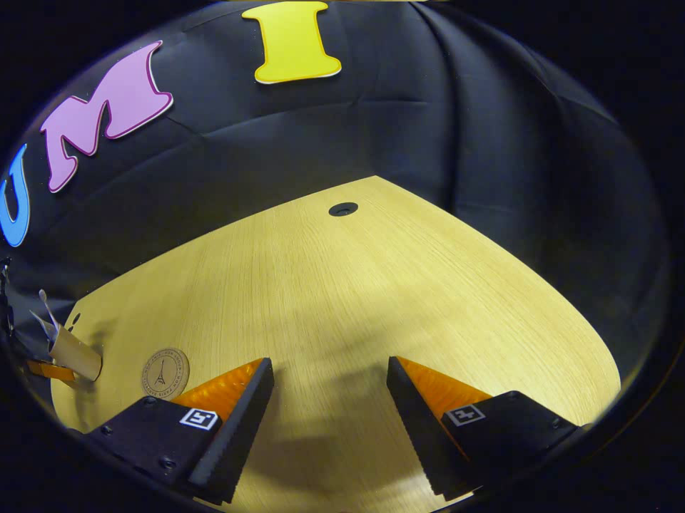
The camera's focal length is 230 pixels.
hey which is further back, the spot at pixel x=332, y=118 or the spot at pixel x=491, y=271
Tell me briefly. That's the spot at pixel x=332, y=118.
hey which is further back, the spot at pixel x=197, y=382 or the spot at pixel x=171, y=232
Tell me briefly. That's the spot at pixel x=171, y=232.
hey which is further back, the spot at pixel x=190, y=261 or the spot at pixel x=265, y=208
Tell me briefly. That's the spot at pixel x=265, y=208.
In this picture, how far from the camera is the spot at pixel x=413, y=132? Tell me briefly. 436 mm from the camera.
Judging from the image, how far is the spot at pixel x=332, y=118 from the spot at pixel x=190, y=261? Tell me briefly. Around 424 mm, point to point.
